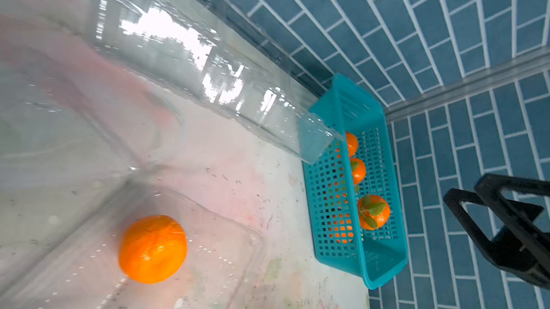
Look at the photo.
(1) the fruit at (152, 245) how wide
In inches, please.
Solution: 2.3 inches
